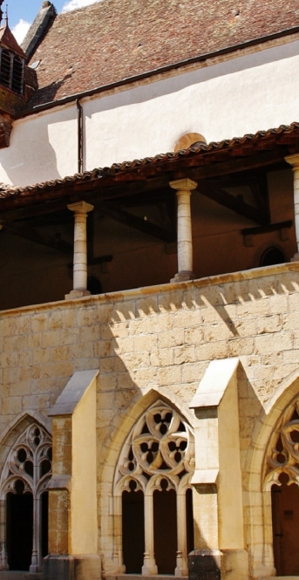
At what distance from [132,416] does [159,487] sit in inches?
39.7

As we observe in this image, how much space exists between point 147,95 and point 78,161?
74.2 inches

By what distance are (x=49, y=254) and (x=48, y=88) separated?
433 cm

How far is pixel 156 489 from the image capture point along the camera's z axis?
14529 millimetres

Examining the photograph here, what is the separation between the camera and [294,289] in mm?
13563

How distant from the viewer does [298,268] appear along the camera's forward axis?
13.6 metres

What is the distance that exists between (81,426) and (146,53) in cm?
871

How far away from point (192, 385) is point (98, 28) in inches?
434

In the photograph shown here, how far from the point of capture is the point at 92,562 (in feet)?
47.0

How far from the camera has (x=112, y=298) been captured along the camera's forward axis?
15107 millimetres

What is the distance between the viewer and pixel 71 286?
1852 centimetres

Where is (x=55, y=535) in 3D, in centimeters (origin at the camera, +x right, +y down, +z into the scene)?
(-124, 322, 1402)

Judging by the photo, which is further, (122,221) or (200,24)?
(200,24)

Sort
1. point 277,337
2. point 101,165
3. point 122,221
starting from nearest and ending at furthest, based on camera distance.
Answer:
point 277,337, point 122,221, point 101,165

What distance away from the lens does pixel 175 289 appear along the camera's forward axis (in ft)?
47.7

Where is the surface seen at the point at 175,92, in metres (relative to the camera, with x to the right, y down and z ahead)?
(0.48, -3.62, 19.16)

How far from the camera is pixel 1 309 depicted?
62.9 ft

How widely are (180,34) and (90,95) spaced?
2.11 metres

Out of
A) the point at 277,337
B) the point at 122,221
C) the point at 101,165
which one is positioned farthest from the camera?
the point at 101,165

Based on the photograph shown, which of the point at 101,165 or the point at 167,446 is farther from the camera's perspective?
the point at 101,165

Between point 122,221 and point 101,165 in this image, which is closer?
point 122,221

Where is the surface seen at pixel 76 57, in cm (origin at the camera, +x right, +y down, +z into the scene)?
(-155, -494, 2201)

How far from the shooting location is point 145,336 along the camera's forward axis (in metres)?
14.7
